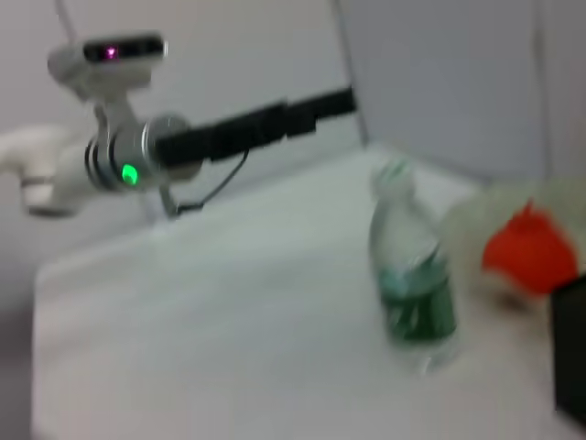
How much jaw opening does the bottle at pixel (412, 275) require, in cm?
approximately 5.9cm

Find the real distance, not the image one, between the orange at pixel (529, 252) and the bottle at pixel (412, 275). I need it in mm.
approximately 132mm

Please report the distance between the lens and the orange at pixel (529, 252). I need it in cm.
approximately 49.0cm

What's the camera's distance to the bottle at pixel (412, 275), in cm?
approximately 42.6cm

